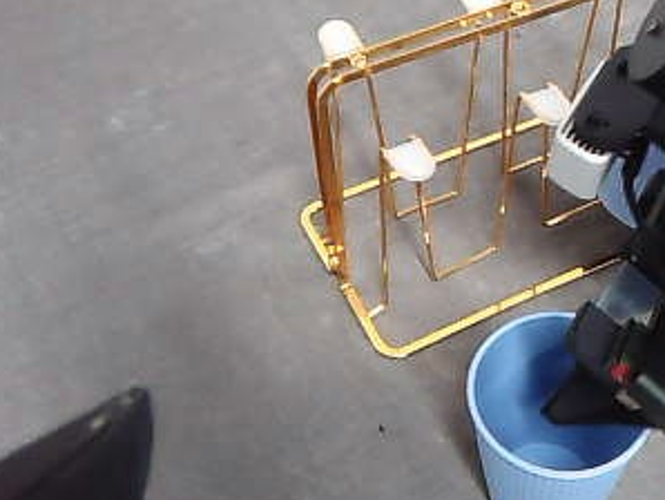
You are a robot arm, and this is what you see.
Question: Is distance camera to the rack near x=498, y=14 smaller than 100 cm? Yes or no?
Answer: yes

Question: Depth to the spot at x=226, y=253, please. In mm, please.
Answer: It's about 647 mm away.

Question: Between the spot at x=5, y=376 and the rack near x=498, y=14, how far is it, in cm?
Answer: ~34.3 cm

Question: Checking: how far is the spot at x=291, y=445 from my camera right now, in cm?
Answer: I'd say 56.1 cm.

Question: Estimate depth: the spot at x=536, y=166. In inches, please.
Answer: Roughly 26.2 in.

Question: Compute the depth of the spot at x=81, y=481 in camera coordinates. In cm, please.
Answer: It's 11.5 cm away.

